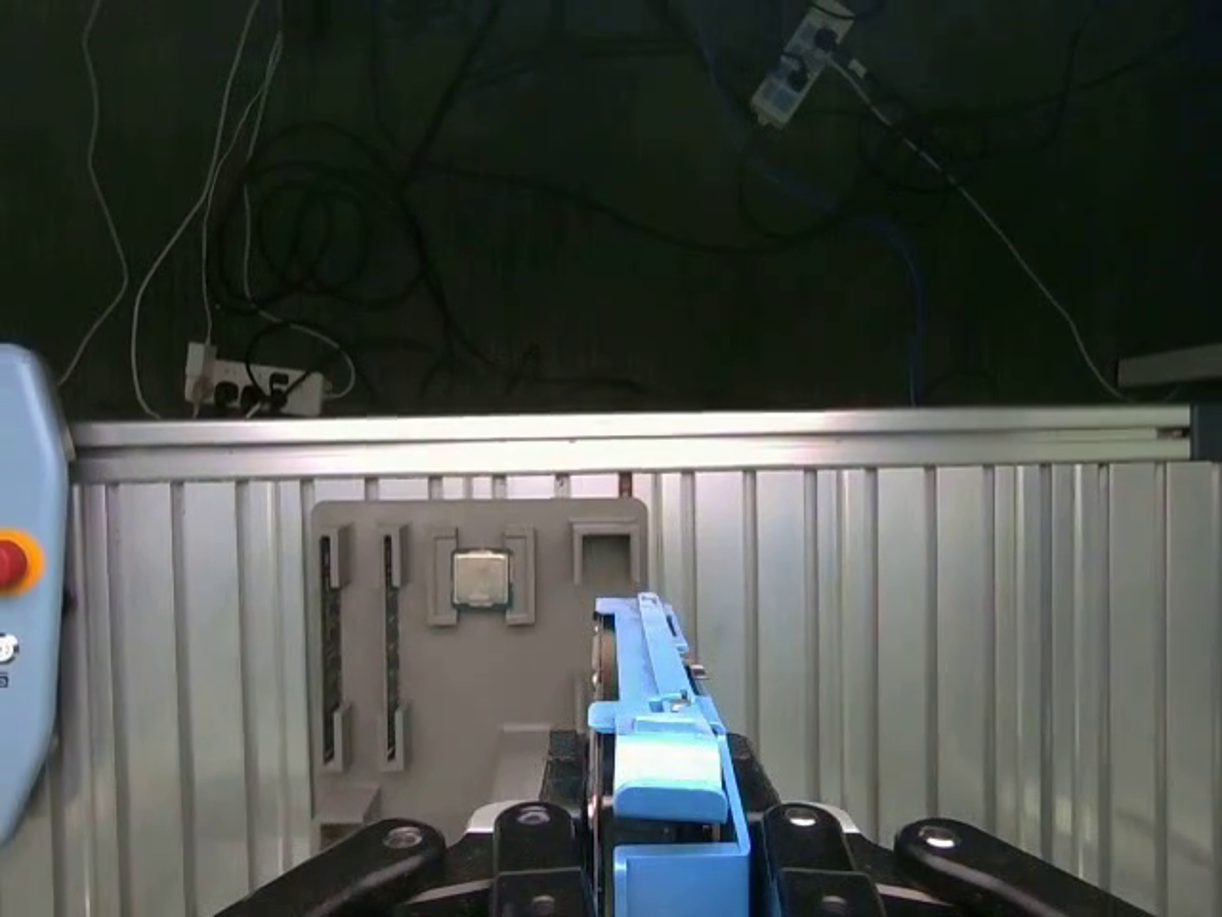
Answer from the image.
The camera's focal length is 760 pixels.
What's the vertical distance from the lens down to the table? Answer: 47.9 cm
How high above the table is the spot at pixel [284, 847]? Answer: 0.0 cm
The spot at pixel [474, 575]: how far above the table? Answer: 2.1 cm
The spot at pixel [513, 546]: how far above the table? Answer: 1.9 cm
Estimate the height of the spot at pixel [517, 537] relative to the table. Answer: 1.9 cm
